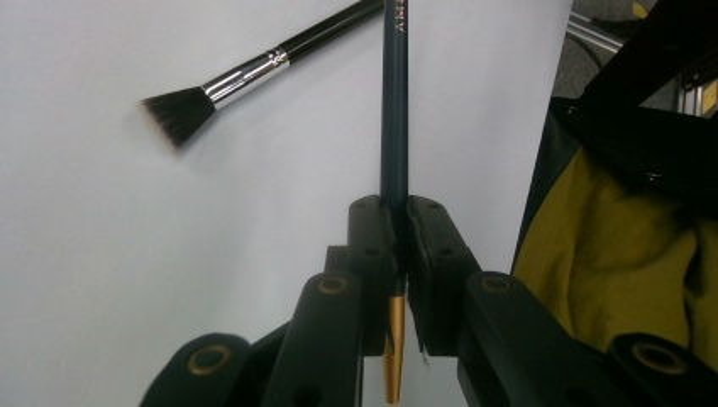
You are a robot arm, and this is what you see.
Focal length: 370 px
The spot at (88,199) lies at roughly 16.5 cm from the camera.
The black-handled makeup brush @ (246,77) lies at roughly 18.3 cm from the camera.
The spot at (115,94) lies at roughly 17.8 cm from the camera.
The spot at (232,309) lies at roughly 16.6 cm from the camera.
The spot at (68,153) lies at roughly 16.8 cm from the camera.
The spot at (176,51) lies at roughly 18.9 cm from the camera.
